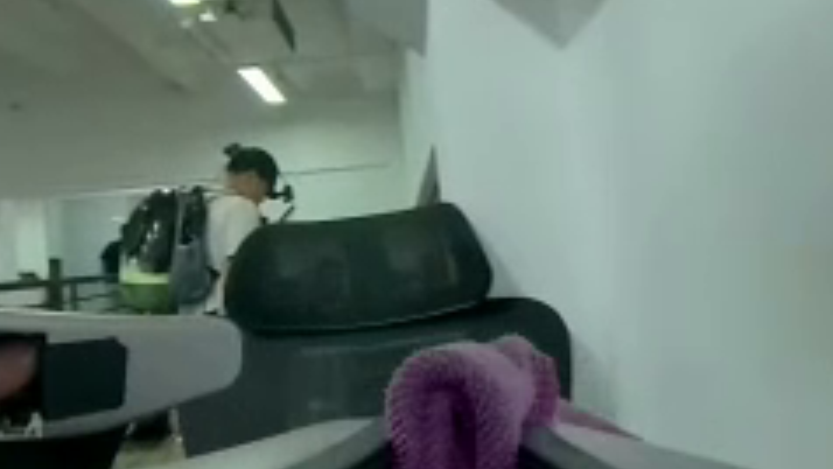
The curved black headrest at (386, 267) is roughly 16 cm across.
The longest side of the curved black headrest at (386, 267) is approximately 38 cm.
The distance from the camera to the curved black headrest at (386, 267) is 77 cm.
